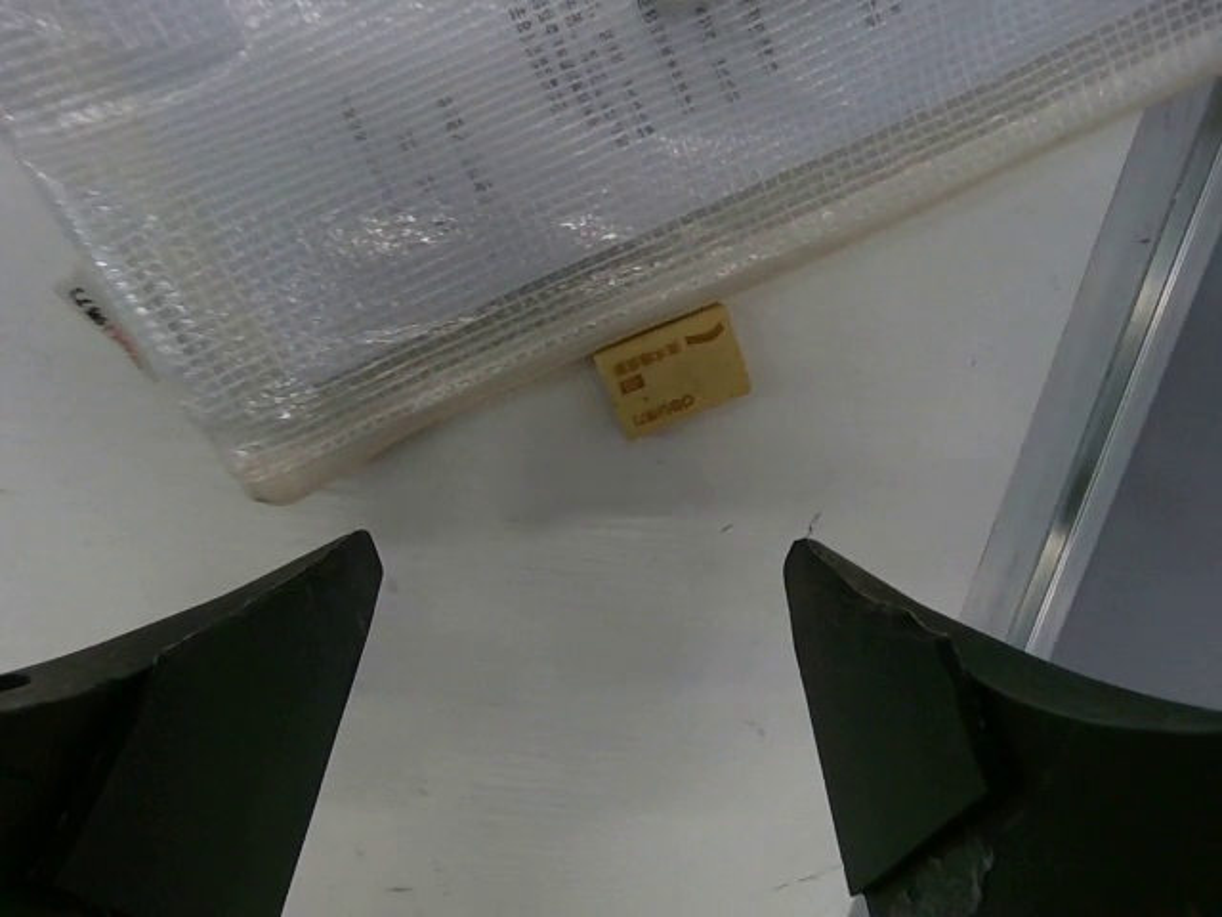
Working rightmost-first in the camera view, which should be grasped before the other, the small yellow tag at [669, 369] or the metal strip at [1089, 438]?
The metal strip
If I put my fingers on the right side of the small yellow tag at [669, 369], from the camera's view, are they between the small yellow tag at [669, 369] and the metal strip at [1089, 438]?
Yes
